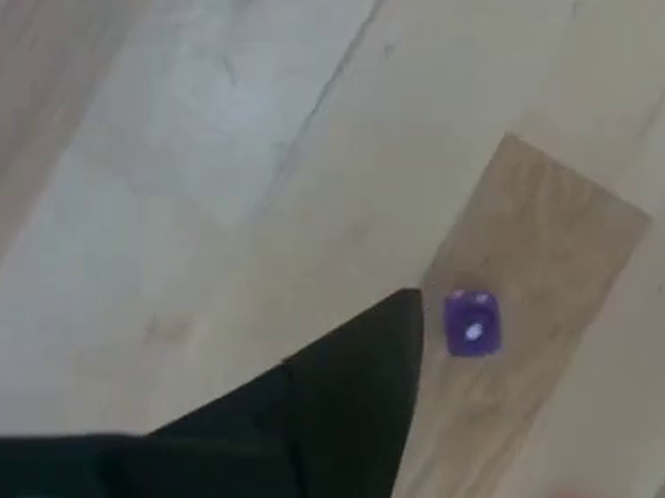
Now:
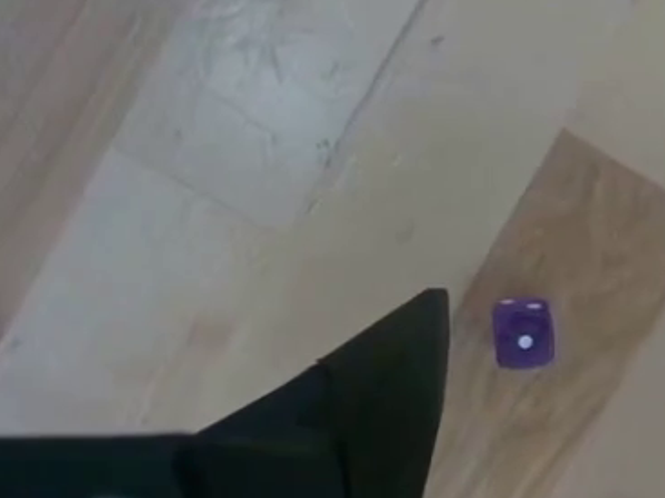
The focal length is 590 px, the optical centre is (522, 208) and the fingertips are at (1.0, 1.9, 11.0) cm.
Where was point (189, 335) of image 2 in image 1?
[147, 334]
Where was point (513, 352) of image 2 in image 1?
[463, 341]
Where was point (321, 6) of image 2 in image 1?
[276, 14]
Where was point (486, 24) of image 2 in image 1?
[435, 33]
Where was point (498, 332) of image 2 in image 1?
[448, 323]
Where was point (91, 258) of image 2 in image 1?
[49, 259]
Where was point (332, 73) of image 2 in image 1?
[287, 78]
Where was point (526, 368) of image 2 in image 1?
[475, 357]
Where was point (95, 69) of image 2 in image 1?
[51, 74]
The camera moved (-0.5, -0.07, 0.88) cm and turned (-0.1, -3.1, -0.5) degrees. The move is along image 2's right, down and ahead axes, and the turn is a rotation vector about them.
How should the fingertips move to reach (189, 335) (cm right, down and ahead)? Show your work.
In image 1: (147, 334)
Lens distortion: small
Corrected for the turn = (147, 334) rotated by (0.1, 3.1, 0.5) degrees = (189, 326)
Parallax in y = 326 - 335 = -9 px, too small to triangulate
Depth ≈ 13.7 cm
Right of the camera = (x - centre x) * depth / focal length = (189 - 522) * 13.7 / 590 = -7.7 cm
Down from the camera = (y - centre y) * depth / focal length = (335 - 208) * 13.7 / 590 = 2.9 cm
From the fingertips = (right, down, depth) - fingertips = (-7.7, 2.9, 13.7) - (1.0, 1.9, 11.0) = (-8.7, 1.0, 2.7) cm
Would the fingertips close on that exact spot? no
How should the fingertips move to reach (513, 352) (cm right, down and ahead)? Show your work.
In image 1: (463, 341)
Lens distortion: small
Corrected for the turn = (463, 341) rotated by (0.1, 3.1, 0.5) degrees = (494, 339)
Parallax in x = 494 - 513 = -19 px
Pixels from centre = 494 - 522 = -28 px
Depth = (focal length * move right - pixels from centre * move ahead) / parallax = (590 * (-0.5) - (-28) * 0.88) / (-19) = (-295 - (-24.64)) / (-19) = -270.36 / (-19) = 14.2 cm
Right of the camera = (x - centre x) * depth / focal length = (513 - 522) * 14.2 / 590 = -0.2 cm
Down from the camera = (y - centre y) * depth / focal length = (352 - 208) * 14.2 / 590 = 3.5 cm
From the fingertips = (right, down, depth) - fingertips = (-0.2, 3.5, 14.2) - (1.0, 1.9, 11.0) = (-1.2, 1.6, 3.2) cm
Would the fingertips close on that exact spot? no
